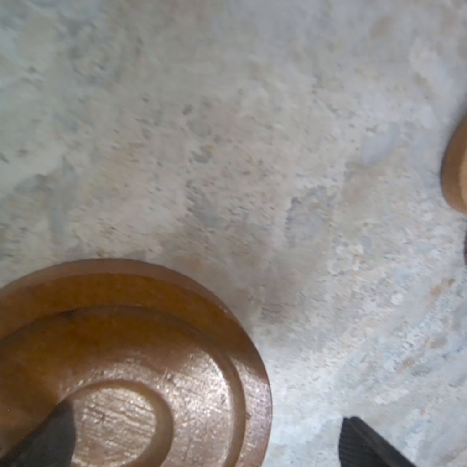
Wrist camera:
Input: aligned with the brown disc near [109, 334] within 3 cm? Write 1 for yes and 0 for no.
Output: 0
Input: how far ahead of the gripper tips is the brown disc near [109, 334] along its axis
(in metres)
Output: 0.007 m or so.
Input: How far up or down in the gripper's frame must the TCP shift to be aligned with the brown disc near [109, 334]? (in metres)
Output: Move the gripper 0.027 m up.
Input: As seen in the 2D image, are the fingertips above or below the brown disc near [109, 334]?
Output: In the 2D image, the fingertips are below the brown disc near [109, 334].
